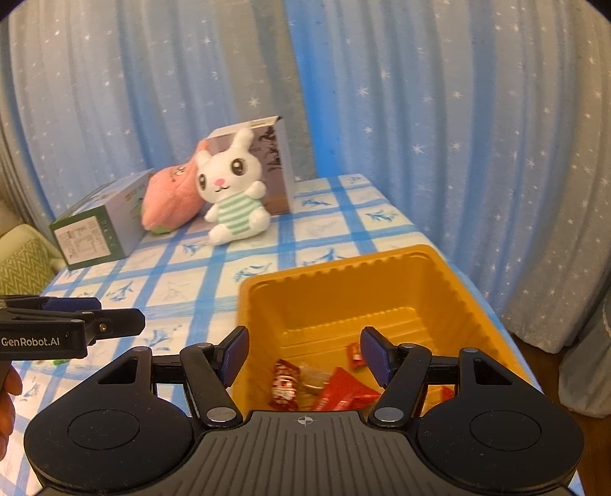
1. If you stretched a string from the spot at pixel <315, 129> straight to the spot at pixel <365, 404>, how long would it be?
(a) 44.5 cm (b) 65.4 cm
b
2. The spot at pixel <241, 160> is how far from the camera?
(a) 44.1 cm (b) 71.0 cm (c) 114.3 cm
a
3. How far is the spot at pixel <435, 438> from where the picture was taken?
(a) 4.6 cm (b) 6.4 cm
a
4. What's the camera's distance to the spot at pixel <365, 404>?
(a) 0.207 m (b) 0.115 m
a
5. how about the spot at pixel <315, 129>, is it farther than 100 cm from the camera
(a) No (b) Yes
a
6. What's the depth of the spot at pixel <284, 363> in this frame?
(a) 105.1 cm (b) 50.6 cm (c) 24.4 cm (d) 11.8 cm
c
